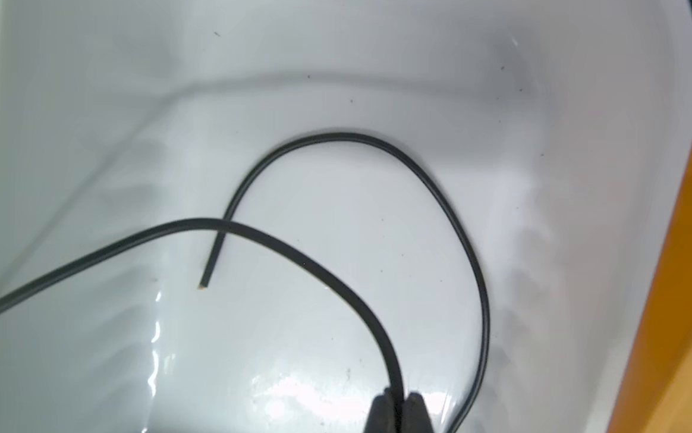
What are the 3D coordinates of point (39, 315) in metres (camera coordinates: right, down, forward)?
(-0.085, 0.026, 0.129)

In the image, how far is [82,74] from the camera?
0.119 m

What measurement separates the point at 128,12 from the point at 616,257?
0.493ft

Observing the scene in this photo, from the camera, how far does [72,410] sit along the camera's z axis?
151 millimetres

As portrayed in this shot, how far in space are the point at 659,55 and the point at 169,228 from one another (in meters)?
0.163

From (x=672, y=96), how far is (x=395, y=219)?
9.6 cm

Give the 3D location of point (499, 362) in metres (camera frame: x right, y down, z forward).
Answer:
(0.061, 0.053, 0.154)

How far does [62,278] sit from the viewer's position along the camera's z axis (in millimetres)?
133

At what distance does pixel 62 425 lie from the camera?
149 mm

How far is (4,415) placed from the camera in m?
0.128

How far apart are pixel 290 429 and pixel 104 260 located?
9.7 cm

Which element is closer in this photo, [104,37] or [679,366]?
[679,366]

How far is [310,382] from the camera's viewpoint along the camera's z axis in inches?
6.87

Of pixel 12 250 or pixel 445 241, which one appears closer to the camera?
pixel 12 250

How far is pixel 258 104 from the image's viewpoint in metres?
0.152

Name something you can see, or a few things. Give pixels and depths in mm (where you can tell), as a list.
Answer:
- white tub (11, 30): 100 mm
- black cable (301, 259)

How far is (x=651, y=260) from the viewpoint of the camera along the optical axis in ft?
0.282

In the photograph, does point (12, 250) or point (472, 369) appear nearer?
point (12, 250)
